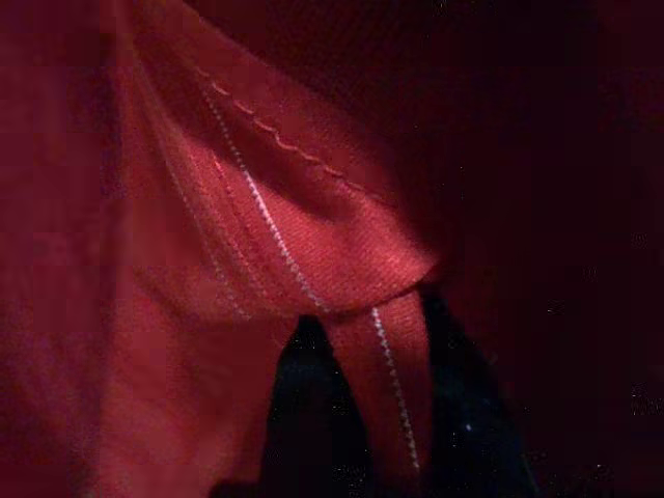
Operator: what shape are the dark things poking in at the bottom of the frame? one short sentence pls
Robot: They're tapered, narrowing toward the top.
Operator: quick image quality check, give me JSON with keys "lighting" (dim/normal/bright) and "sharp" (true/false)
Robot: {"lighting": "dim", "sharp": false}
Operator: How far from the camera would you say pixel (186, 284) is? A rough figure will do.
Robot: 10cm
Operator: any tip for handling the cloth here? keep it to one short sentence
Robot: Pinch a fold gently and lift slowly so it doesn't snag or slip.
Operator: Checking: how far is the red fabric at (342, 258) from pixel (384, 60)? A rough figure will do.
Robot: 3cm
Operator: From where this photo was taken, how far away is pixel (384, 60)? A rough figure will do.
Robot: 6cm
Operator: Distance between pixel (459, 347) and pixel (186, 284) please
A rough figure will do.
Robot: 6cm
